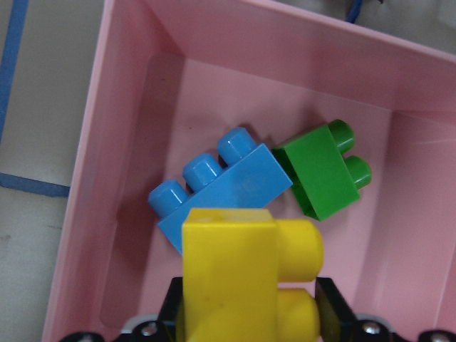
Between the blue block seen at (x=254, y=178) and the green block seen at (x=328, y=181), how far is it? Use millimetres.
57
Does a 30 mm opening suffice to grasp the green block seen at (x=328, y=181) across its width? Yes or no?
No.
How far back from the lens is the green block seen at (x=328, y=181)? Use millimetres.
247
